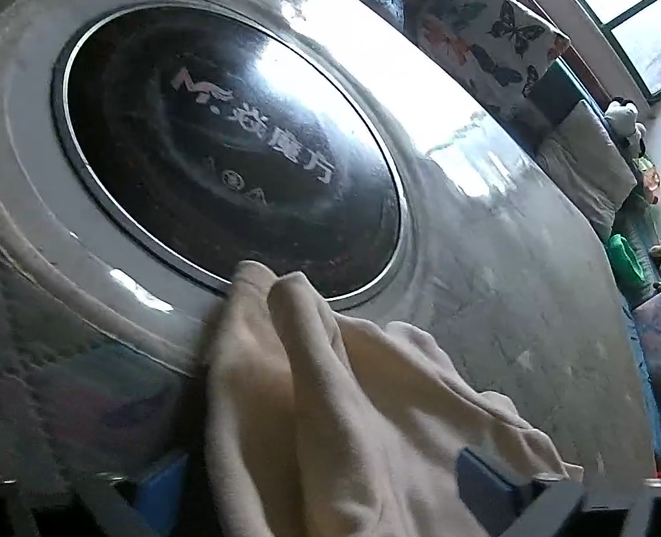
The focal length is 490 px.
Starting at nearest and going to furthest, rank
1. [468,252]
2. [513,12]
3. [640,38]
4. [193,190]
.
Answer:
1. [193,190]
2. [468,252]
3. [513,12]
4. [640,38]

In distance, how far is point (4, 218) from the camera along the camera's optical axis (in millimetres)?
137

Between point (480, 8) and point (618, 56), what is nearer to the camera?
point (480, 8)

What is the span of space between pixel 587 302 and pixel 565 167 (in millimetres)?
1685

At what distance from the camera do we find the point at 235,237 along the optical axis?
208mm

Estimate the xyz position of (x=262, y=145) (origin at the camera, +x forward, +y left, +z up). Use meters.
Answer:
(0.251, 0.036, 0.066)

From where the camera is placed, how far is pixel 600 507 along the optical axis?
7.6 cm

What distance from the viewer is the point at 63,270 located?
144 mm

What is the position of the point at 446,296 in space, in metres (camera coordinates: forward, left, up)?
(0.291, -0.070, -0.016)

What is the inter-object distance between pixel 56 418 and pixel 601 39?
9.766 feet

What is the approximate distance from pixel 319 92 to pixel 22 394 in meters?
0.27

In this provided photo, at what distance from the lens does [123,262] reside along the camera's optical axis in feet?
0.53

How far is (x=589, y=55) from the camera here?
2.30 meters

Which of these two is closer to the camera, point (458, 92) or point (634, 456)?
point (634, 456)

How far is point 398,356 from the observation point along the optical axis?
0.20m

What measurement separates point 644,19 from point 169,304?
3.13 m

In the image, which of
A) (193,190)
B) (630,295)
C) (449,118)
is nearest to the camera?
(193,190)

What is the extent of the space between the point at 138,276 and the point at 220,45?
0.579ft

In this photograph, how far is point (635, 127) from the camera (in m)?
1.99

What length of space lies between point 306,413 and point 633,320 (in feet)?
6.90

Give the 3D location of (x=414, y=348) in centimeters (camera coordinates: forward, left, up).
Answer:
(22.2, -3.9, -3.7)

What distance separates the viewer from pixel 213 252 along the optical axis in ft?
0.64

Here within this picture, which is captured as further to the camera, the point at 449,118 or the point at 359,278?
the point at 449,118
